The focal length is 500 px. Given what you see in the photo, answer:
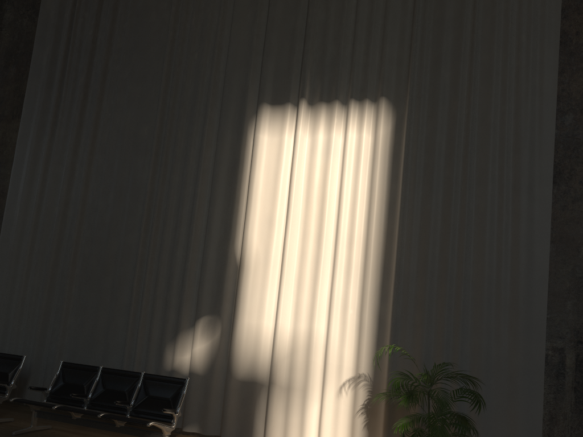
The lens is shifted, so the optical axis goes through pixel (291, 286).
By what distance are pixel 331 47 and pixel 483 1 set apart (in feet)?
6.10

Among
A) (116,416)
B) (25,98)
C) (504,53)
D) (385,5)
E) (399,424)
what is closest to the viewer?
(399,424)

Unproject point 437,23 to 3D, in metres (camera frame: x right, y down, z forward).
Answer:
(1.77, -3.19, 6.07)

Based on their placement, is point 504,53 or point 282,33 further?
point 282,33

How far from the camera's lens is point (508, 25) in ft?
19.0

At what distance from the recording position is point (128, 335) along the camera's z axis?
22.3 ft

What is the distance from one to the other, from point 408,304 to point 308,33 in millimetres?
3759

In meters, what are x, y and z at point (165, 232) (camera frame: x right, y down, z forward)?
(-1.72, -0.74, 6.86)

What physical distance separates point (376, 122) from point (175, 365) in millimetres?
4006

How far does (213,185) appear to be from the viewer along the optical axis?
6698mm

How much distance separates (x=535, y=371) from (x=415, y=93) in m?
3.50

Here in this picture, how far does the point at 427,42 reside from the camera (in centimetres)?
607

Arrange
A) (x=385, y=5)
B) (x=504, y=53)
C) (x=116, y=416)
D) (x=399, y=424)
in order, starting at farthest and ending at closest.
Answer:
1. (x=385, y=5)
2. (x=504, y=53)
3. (x=116, y=416)
4. (x=399, y=424)

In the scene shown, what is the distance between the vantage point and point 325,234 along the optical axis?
6148 mm

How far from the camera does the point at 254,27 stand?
6.82 metres

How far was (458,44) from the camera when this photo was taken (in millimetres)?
5943

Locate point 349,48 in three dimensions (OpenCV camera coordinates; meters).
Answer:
(0.75, -3.06, 6.44)

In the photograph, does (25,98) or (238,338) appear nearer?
(238,338)

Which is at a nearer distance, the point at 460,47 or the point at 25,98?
the point at 460,47

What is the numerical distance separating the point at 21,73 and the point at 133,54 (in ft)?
7.69

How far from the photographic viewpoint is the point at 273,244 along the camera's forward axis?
250 inches

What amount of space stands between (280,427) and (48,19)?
24.4 feet

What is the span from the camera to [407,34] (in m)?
6.19
